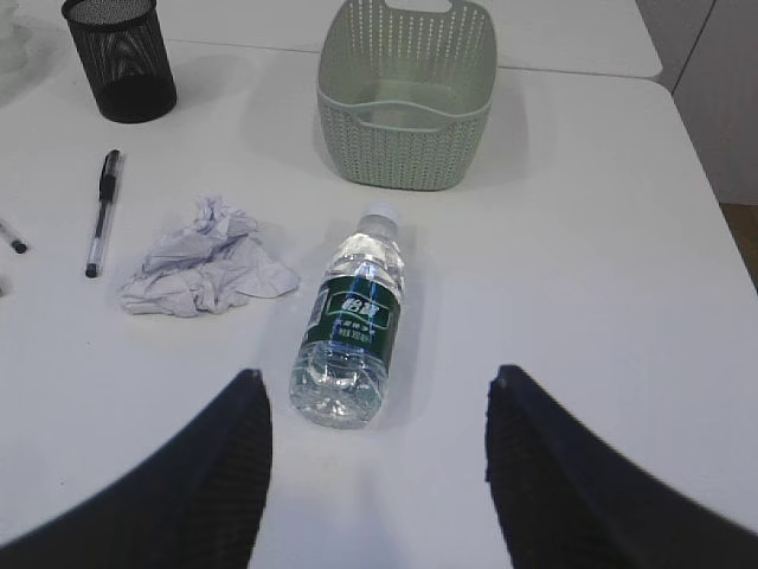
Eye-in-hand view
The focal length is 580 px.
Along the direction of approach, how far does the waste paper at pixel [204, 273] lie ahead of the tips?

Approx. 11.4 in.

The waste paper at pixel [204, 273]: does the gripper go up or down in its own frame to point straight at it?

Shift down.

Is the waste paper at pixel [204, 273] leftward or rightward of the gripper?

The waste paper at pixel [204, 273]? left.

